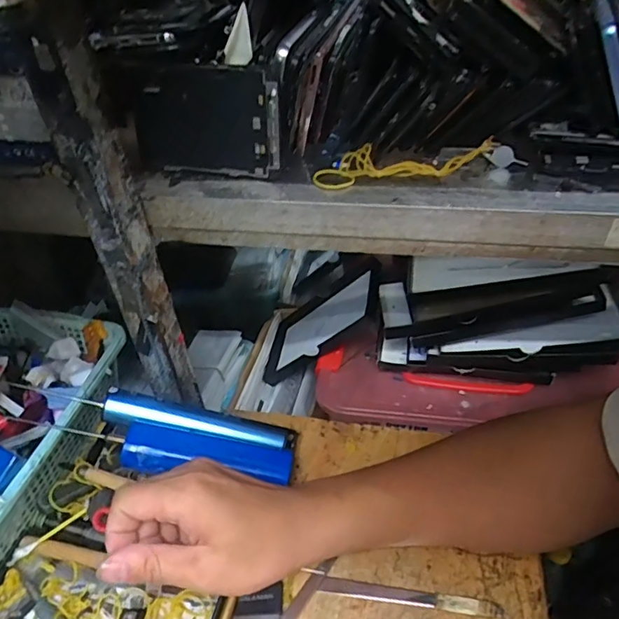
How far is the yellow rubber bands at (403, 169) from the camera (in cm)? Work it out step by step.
Edge pixels: (315, 172), (493, 150)
True size: about 12.5 cm
Size in pixels = sqrt((493 - 315)^2 + (172 - 150)^2) = 179 px
Focal length: about 530 px
Depth = focal length * true size / size in pixels = 530 * 12.5 / 179 = 37.0 cm
